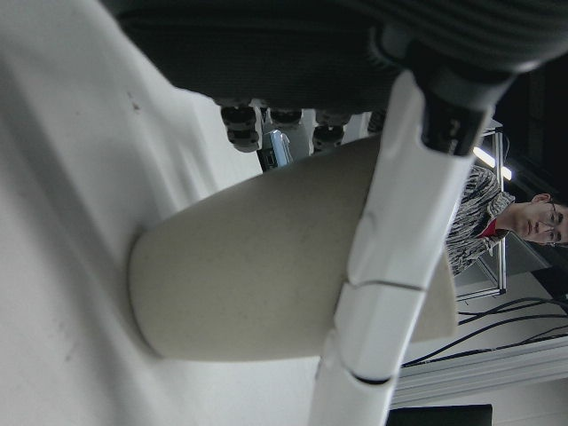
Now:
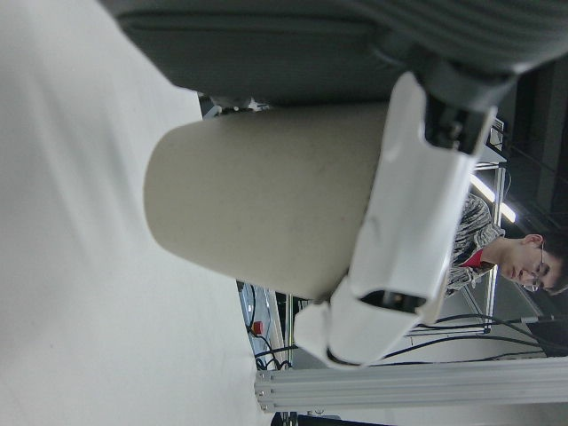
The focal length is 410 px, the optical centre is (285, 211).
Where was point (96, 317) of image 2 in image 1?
[260, 391]
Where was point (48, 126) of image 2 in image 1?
hidden
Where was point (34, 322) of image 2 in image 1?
[240, 417]
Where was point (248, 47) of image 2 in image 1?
on the gripper
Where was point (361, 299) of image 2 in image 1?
on the gripper
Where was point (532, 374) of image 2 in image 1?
out of view
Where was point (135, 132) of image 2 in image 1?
hidden
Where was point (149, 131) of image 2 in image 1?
hidden
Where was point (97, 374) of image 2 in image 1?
out of view
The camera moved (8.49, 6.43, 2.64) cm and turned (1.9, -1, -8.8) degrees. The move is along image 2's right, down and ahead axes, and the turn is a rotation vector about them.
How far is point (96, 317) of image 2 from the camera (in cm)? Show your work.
Match in image 1: (260, 391)
Lens distortion: small
Corrected for the turn = (260, 391) rotated by (-1.9, 1, 8.8) degrees = (238, 402)
Parallax in x = 238 − 96 = 142 px
Pixels from centre = 238 − 285 = -47 px
Depth = (focal length × move right − pixels from centre × move ahead) / parallax = (410 × 8.49 − (-47) × 2.64) / 142 = (3480.9 − (-124.08)) / 142 = 3604.98 / 142 = 25.4 cm
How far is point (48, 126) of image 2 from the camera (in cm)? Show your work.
Match in image 1: hidden, so can't triangulate
Estimated depth ≈ 22.6 cm
